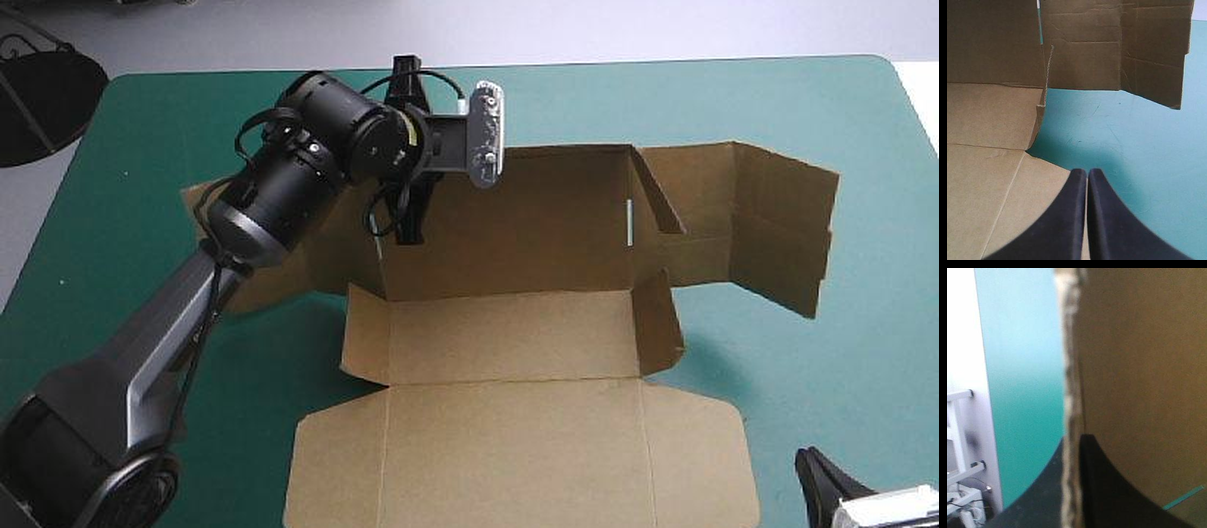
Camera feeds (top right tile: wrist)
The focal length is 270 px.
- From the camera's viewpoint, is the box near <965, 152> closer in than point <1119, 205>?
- no
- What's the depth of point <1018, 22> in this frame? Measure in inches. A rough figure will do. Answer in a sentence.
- The estimated depth of point <1018, 22> from the camera is 13 inches.
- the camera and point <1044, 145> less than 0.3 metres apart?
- no
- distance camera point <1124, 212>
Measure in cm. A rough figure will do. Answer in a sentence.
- Point <1124, 212> sits 8 centimetres from the camera.
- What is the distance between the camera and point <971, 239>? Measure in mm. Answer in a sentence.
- The distance from the camera to point <971, 239> is 269 millimetres.
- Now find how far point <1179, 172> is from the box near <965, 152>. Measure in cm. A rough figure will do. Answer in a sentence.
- The straight-line distance between the box near <965, 152> and point <1179, 172> is 27 centimetres.
